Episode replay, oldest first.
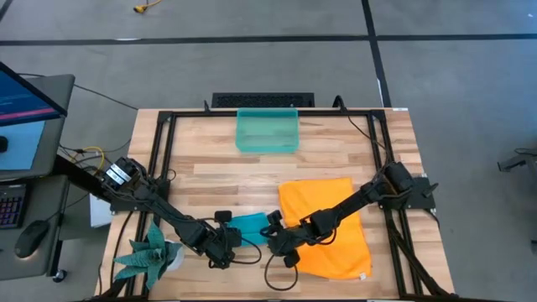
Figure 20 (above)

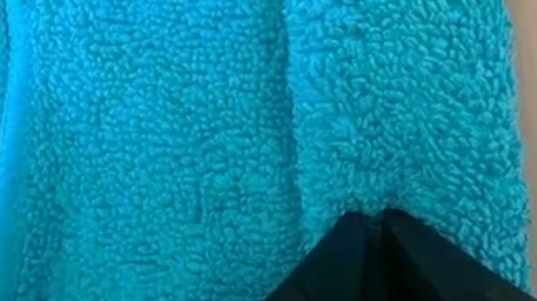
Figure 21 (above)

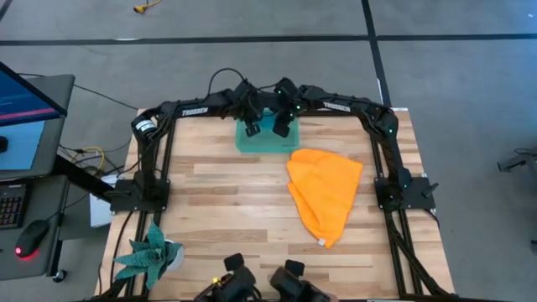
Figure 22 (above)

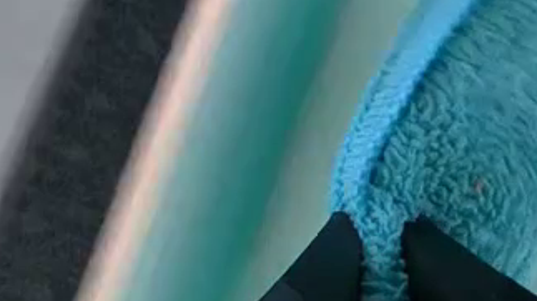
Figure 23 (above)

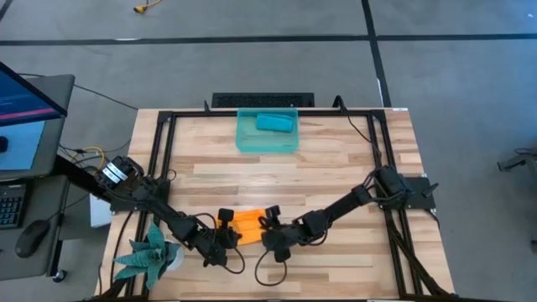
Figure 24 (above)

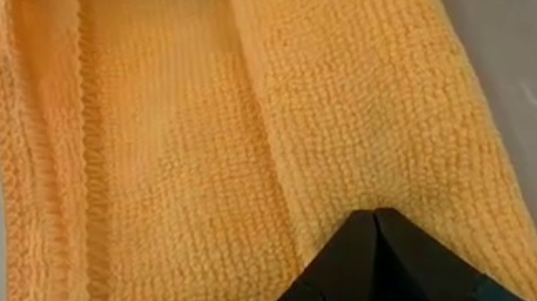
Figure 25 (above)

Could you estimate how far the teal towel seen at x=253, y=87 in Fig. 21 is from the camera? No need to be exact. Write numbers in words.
Eleven centimetres.
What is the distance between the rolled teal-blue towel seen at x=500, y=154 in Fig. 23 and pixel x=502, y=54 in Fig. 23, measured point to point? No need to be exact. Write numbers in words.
Two centimetres.
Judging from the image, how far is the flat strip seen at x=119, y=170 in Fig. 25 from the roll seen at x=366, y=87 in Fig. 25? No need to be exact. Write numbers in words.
Six centimetres.
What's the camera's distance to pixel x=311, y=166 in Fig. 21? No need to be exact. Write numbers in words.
Eleven centimetres.
